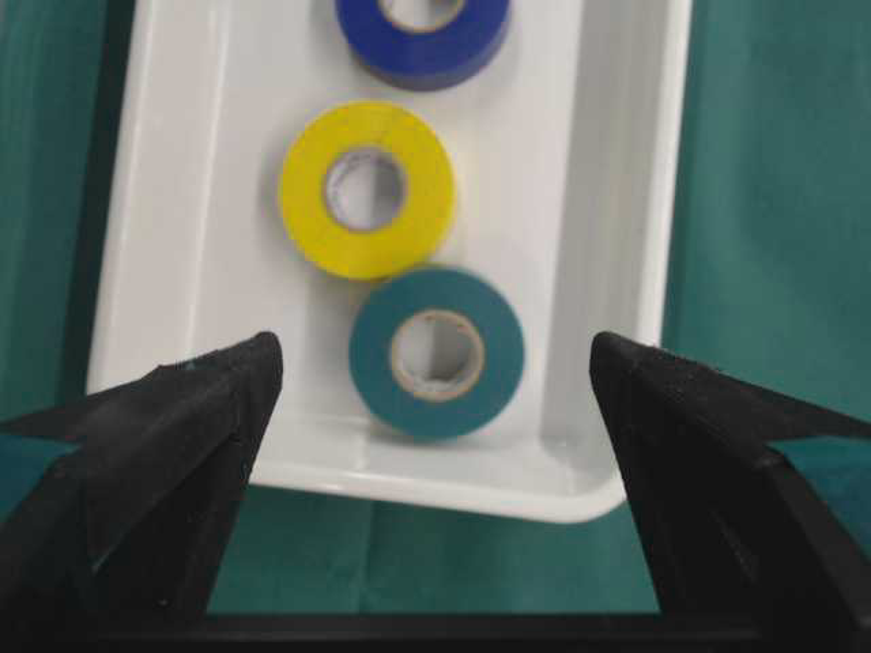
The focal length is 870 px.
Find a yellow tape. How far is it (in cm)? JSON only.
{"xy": [358, 125], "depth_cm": 36.5}
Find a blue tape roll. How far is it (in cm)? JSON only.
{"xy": [433, 60], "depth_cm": 36.4}
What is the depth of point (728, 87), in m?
0.37
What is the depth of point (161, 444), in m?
0.11
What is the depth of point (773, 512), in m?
0.09
